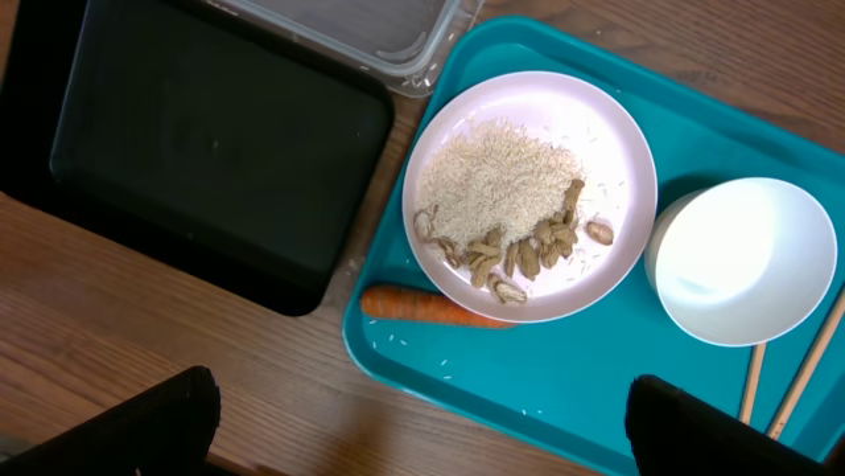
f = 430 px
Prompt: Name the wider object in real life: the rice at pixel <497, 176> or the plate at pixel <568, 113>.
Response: the plate

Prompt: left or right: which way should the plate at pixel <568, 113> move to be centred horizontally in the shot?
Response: left

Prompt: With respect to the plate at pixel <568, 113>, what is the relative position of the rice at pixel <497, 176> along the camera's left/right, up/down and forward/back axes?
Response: 5.0 centimetres left / 4.5 centimetres down / 1.4 centimetres forward

